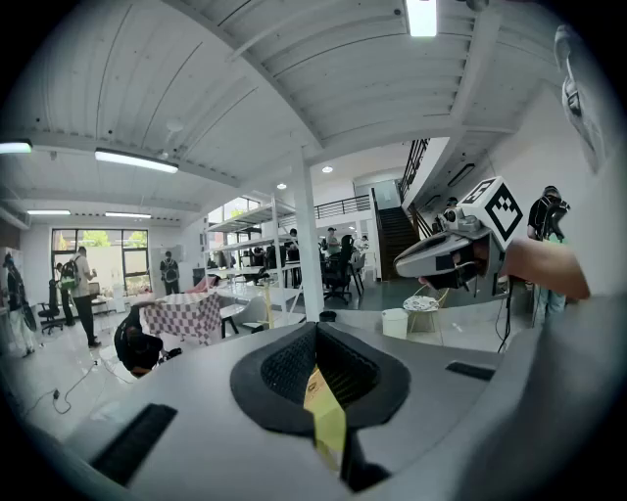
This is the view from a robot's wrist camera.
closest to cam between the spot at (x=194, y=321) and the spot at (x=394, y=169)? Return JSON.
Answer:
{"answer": "spot at (x=194, y=321)"}
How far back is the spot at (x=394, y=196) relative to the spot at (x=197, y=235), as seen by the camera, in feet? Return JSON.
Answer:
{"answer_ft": 7.9}
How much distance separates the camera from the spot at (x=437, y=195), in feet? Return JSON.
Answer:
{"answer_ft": 13.5}
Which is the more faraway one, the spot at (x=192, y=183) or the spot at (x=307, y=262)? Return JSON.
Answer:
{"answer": "spot at (x=192, y=183)"}
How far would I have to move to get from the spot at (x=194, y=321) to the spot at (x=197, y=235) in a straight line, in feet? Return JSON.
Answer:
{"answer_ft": 16.8}
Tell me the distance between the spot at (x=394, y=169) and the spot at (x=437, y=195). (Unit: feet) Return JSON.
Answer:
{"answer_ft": 12.3}
